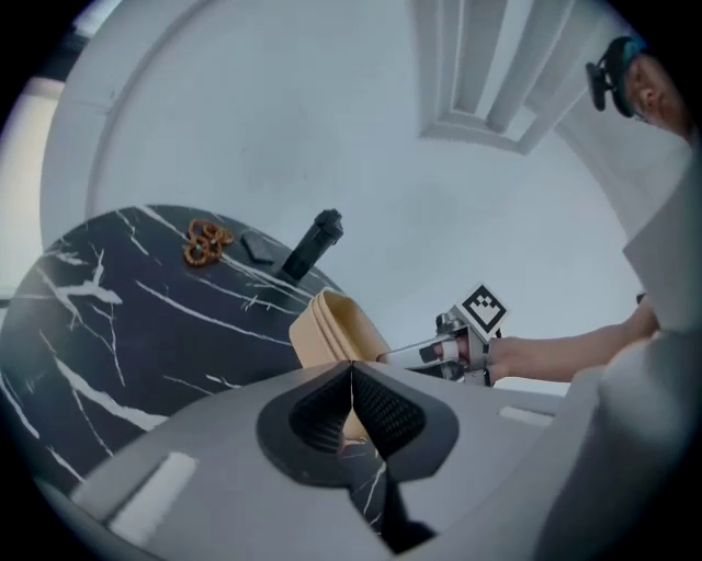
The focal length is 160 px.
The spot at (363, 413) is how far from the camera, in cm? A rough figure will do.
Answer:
Around 9 centimeters.
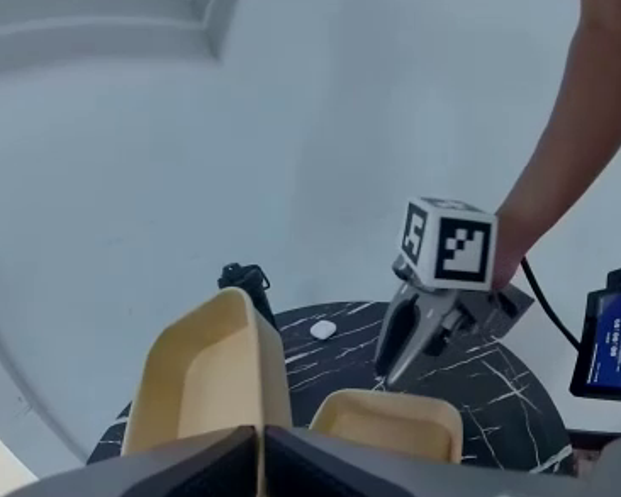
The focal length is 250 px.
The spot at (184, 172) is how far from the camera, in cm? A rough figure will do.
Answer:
Around 70 centimeters.
